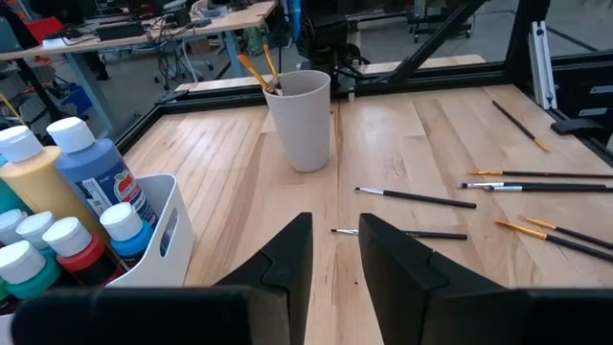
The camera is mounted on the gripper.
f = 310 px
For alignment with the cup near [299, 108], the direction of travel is left.
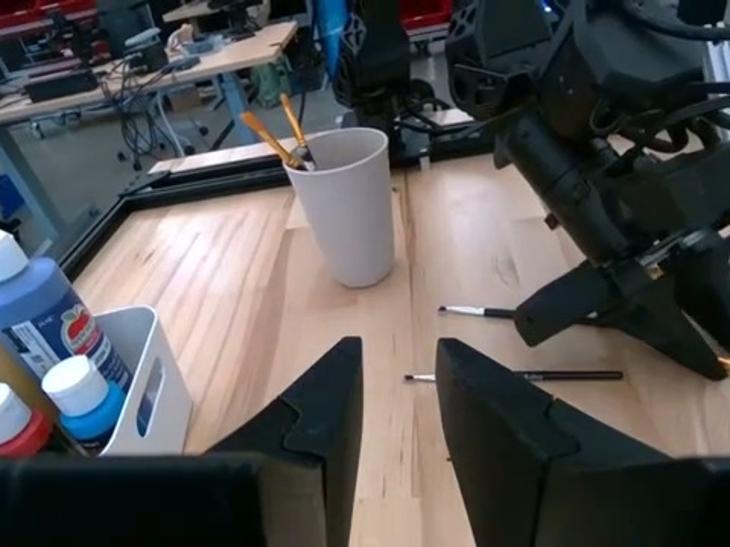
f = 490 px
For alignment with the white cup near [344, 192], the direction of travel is left.
